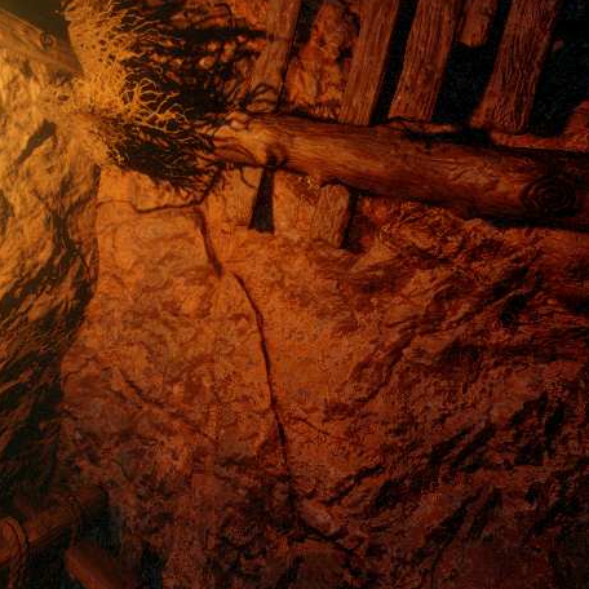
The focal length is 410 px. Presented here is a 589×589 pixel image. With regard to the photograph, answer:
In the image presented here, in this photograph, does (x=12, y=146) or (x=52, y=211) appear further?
(x=52, y=211)

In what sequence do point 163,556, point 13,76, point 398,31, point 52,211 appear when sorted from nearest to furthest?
point 398,31 < point 13,76 < point 52,211 < point 163,556

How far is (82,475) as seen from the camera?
13.9ft

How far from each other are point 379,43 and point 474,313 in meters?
1.75

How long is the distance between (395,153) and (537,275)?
3.34ft

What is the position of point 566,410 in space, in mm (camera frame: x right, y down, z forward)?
(1575, 657, 2607)

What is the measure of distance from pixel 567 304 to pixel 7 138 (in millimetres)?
3729

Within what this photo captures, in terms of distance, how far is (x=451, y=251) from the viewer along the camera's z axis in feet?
8.19

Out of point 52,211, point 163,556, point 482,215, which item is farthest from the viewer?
point 163,556

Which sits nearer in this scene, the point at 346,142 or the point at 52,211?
the point at 346,142

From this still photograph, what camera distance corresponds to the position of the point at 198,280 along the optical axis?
3.53 metres

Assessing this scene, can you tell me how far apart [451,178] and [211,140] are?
1.52 meters

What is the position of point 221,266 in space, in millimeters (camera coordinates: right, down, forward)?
(-625, -246, 3442)

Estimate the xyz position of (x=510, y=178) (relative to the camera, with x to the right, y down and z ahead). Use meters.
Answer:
(0.97, -0.53, 1.89)

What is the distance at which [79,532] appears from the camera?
141 inches

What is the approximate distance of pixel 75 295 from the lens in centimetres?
366

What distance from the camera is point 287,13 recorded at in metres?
2.66

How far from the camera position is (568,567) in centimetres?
263

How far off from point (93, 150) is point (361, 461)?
286cm

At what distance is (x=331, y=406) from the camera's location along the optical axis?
9.84 ft

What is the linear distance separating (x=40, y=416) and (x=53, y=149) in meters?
2.54

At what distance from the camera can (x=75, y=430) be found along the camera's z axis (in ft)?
13.7

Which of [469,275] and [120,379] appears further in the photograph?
[120,379]
